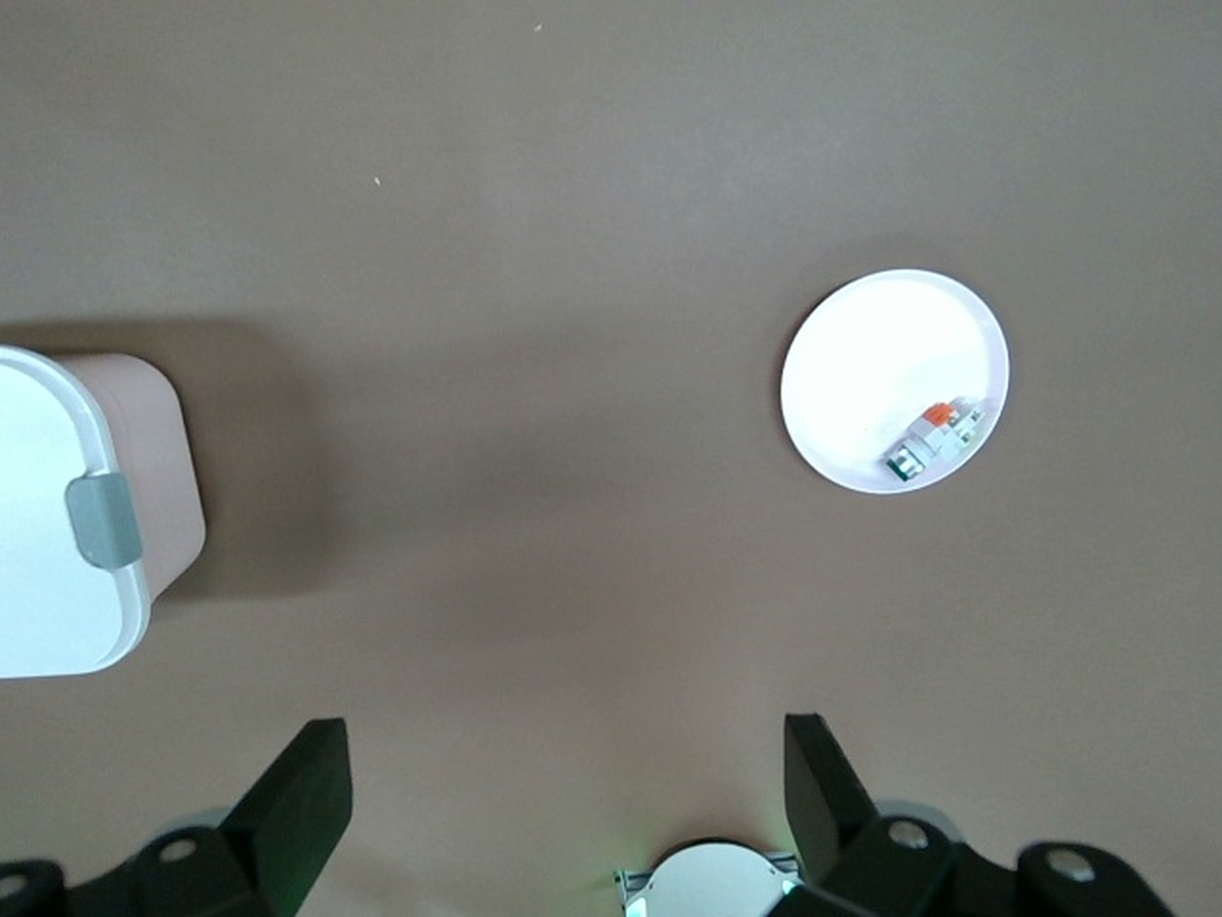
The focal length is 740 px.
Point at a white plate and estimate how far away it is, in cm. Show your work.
Position in the image: (902, 342)
Endpoints: (781, 381), (1007, 381)
Size in pixels = 1007 - 781 = 226 px
Physical size ≈ 18.6 cm
Depth = focal length × physical size / size in pixels = 740 × 18.6 / 226 = 60.9 cm
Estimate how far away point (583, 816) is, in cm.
75.0
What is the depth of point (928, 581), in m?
0.671
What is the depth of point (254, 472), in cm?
64.7
